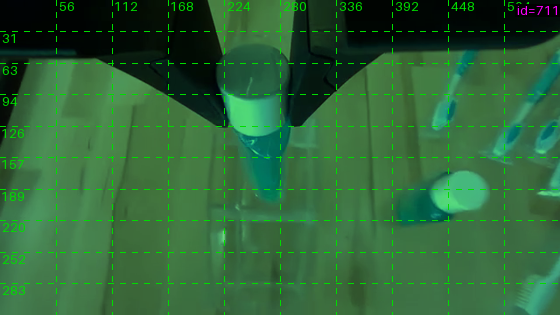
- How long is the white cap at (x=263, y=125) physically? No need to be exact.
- 29 millimetres
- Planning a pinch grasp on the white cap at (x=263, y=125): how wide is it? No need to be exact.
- 19 millimetres
